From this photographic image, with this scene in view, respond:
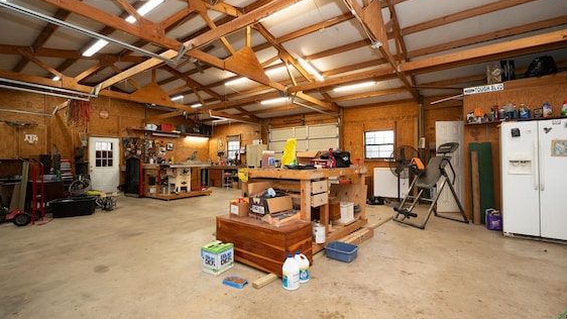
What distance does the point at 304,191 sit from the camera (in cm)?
270

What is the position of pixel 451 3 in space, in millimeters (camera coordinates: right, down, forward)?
(2869, -2660, 4060)

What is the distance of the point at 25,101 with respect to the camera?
7722 millimetres

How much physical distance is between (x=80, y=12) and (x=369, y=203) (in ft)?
22.3

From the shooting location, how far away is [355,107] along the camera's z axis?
870 centimetres

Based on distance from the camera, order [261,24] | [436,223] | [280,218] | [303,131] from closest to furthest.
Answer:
1. [280,218]
2. [436,223]
3. [261,24]
4. [303,131]

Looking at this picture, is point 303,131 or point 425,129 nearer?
point 425,129

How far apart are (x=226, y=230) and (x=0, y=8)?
535 cm

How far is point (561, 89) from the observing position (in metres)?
3.76

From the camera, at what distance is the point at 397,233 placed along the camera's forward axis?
12.5ft

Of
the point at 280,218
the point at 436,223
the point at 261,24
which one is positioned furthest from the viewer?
the point at 261,24

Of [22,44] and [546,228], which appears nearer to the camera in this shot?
[546,228]

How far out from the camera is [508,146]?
356cm

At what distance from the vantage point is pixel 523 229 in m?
3.43

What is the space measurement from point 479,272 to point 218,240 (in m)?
2.79

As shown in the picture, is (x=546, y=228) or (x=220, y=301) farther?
(x=546, y=228)

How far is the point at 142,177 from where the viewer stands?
8.12 meters

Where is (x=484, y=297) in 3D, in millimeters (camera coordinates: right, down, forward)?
(1640, 1117, 1981)

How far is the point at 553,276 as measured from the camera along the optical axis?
2322 millimetres

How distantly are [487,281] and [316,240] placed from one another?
1637mm

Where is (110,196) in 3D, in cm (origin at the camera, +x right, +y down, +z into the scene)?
(-408, 86, 595)

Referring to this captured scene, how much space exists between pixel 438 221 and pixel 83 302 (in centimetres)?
514

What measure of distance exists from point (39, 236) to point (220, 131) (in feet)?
29.9
